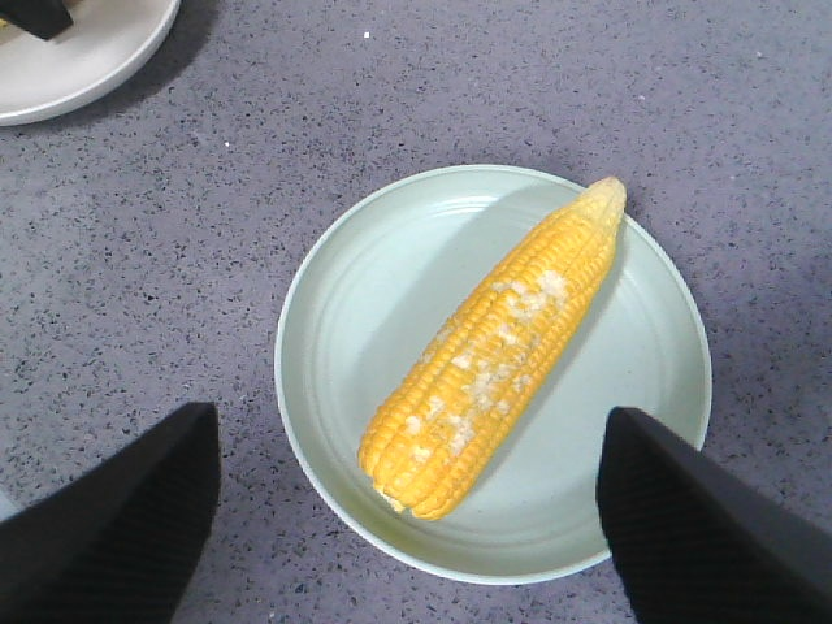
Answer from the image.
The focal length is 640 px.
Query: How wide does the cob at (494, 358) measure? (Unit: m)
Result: I'd estimate 0.045 m.
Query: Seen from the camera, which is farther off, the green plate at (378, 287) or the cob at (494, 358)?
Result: Probably the green plate.
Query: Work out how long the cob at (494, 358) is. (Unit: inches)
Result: It's about 7.0 in long.
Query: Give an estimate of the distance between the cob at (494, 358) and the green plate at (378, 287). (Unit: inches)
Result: Best guess: 3.3 in.
